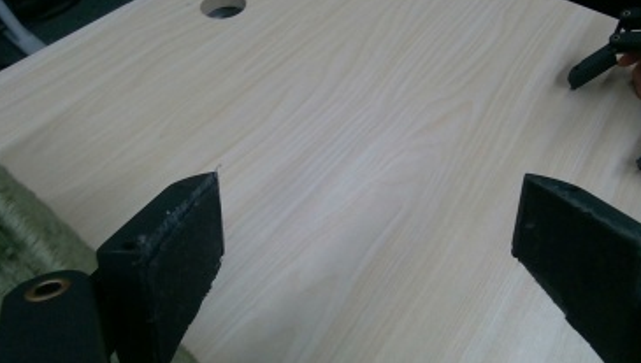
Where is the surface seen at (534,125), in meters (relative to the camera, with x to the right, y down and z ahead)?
(0.183, -0.048, 0.316)

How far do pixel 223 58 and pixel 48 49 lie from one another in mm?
174

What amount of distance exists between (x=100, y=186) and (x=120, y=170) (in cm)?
1.8

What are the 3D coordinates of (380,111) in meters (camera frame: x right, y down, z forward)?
(0.052, -0.061, 0.329)

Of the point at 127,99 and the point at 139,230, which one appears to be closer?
the point at 139,230

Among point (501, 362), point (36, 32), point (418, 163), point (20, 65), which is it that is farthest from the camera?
point (36, 32)

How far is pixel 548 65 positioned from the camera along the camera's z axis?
0.355 metres

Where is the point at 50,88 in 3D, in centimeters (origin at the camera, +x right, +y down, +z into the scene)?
(-24.4, -8.4, 34.9)

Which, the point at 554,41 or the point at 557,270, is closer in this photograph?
the point at 557,270

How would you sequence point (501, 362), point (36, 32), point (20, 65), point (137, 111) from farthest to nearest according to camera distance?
point (36, 32), point (20, 65), point (137, 111), point (501, 362)

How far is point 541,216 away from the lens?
85 mm

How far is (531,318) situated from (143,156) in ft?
0.993

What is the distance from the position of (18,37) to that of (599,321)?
1.770 meters

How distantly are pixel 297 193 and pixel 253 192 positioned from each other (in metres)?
0.033

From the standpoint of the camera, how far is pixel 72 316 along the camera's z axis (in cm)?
5.7

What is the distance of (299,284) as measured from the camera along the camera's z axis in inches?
9.92

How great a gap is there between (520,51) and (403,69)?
123 mm

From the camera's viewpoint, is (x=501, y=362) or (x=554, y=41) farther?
(x=554, y=41)

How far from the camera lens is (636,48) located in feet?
0.988

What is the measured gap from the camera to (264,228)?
0.273m

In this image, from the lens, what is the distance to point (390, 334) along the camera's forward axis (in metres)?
0.235

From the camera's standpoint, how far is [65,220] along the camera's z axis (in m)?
0.280

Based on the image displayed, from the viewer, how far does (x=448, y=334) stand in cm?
23.3
